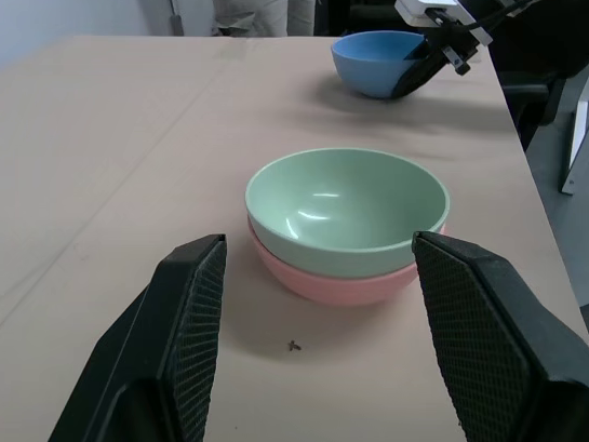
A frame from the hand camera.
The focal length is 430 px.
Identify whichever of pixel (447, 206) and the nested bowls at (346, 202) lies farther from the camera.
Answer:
The nested bowls at (346, 202)
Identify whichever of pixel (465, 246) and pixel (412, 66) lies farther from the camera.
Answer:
Pixel (412, 66)
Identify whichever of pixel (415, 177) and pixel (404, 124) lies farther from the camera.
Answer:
Pixel (404, 124)
